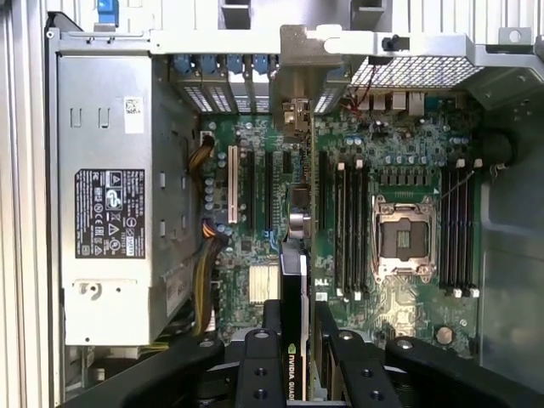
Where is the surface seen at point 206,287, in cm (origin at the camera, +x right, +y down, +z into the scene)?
(-6.0, 7.3, 30.8)

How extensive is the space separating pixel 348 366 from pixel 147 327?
0.643ft

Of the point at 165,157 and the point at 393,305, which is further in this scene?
the point at 393,305

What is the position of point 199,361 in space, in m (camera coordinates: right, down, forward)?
(-0.022, 0.046, 0.099)

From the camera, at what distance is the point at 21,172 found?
0.395m

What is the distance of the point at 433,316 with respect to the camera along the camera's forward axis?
391 mm

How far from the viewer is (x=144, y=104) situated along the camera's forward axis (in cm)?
23.7

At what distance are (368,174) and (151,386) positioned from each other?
33.9 centimetres

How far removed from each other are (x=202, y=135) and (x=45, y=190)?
0.171 metres

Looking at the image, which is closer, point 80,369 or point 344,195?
point 80,369

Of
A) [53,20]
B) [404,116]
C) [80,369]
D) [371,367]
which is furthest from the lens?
[404,116]

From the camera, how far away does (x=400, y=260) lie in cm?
38.7

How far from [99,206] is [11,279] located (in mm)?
264

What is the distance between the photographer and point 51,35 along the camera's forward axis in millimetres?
234

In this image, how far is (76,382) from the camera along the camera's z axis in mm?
264

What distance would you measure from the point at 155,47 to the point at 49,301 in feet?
0.644

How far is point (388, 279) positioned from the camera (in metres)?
0.389

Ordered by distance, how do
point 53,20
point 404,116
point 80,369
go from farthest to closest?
1. point 404,116
2. point 80,369
3. point 53,20

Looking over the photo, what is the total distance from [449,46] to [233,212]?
249 mm

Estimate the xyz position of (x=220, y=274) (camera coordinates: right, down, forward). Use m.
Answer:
(-0.060, 0.078, 0.389)

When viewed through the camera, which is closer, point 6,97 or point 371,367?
point 371,367

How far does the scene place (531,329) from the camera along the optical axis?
315mm

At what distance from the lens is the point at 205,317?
0.315 metres
